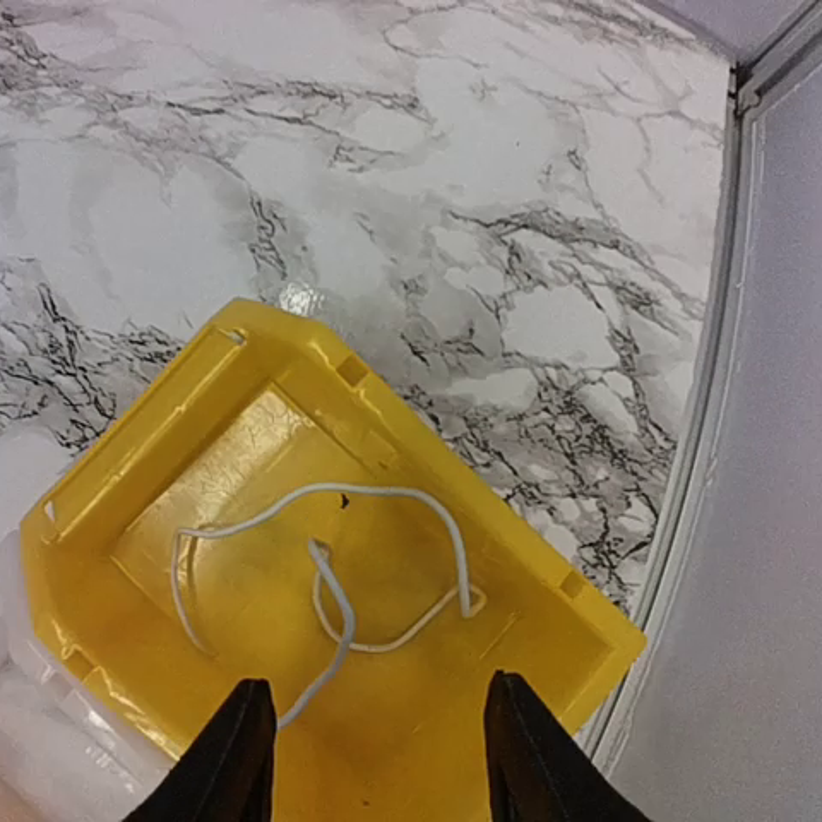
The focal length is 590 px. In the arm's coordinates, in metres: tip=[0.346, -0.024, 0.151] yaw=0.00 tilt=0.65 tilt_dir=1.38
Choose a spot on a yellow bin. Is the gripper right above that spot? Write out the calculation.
Yellow bin: at (266, 410)
Spot straight below the gripper: (331, 600)
Offset right in the picture ~ -0.025 m
Offset up in the picture ~ 0.075 m
Picture right, in the arm's axes = (cos(yaw), sin(yaw)) = (cos(0.00), sin(0.00)) = (1.000, 0.000)
Picture up, in the arm's axes = (-sin(yaw), cos(yaw)) = (0.000, 1.000)
Move = offset right * picture right + offset up * picture up = -0.025 * (1.000, 0.000) + 0.075 * (0.000, 1.000) = (-0.025, 0.075) m
New position = tip + move = (0.346, -0.024) + (-0.025, 0.075) = (0.321, 0.051) m
Length of the move = sqrt((-0.025)**2 + 0.075**2) = 0.079 m
Lined up (within 0.02 m)? 0.079 >= 0.02, so no
